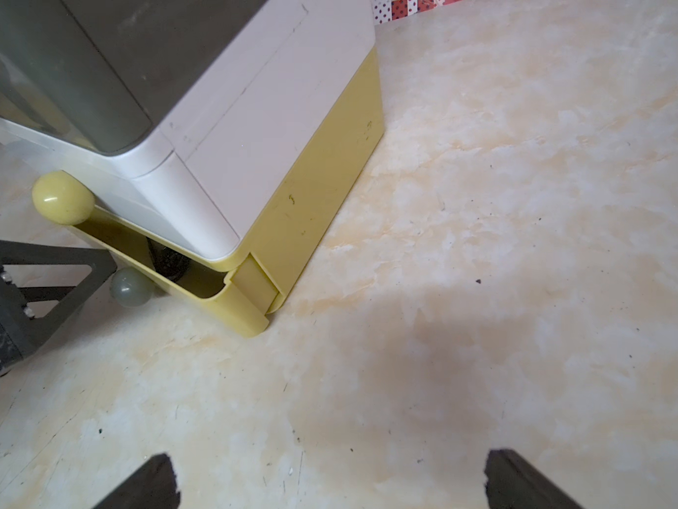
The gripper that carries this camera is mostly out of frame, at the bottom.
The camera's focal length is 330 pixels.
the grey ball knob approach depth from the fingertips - 6 in
